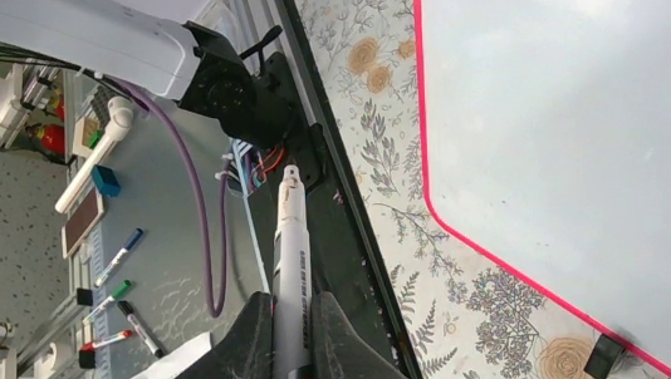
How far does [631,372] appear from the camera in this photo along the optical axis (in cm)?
34.0

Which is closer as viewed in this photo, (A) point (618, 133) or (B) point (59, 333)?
(A) point (618, 133)

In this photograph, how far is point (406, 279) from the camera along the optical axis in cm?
46.7

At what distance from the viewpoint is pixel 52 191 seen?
250.2 cm

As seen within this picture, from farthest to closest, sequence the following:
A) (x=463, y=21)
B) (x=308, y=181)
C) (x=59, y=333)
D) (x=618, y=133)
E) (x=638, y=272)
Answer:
(x=59, y=333) > (x=308, y=181) > (x=463, y=21) > (x=638, y=272) > (x=618, y=133)

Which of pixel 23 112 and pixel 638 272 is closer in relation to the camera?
pixel 638 272

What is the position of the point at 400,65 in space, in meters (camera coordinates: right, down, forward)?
(0.061, -0.118, 0.541)

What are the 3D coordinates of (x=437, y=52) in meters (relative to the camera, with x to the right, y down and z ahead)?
(0.063, -0.085, 0.352)

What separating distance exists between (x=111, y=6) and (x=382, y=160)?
0.899ft

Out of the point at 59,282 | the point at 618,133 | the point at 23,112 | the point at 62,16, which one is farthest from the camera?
the point at 59,282

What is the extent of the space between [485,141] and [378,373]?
0.943 ft

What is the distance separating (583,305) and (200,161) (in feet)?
1.721

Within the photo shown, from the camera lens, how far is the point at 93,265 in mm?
864

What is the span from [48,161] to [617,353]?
109.32 inches

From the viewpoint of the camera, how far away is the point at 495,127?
0.342 metres

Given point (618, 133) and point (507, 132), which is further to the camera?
point (507, 132)

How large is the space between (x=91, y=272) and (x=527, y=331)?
72.3cm

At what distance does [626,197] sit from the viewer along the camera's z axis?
283 mm

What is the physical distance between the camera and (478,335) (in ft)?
1.349

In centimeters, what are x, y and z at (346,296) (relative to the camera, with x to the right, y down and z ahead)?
(0.9, 10.1, 50.3)

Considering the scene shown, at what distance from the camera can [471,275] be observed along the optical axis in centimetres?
42.9

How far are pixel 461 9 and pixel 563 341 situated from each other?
0.227 metres

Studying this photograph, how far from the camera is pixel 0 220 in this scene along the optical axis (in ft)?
7.438
